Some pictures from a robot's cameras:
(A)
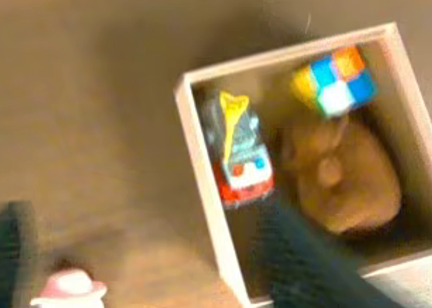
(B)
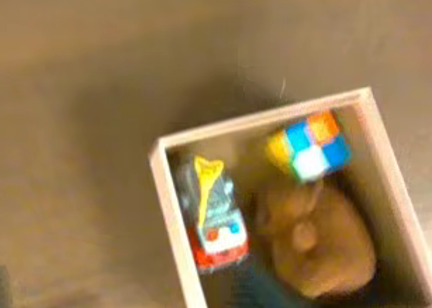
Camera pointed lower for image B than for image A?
no
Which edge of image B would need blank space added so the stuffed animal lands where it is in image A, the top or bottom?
bottom
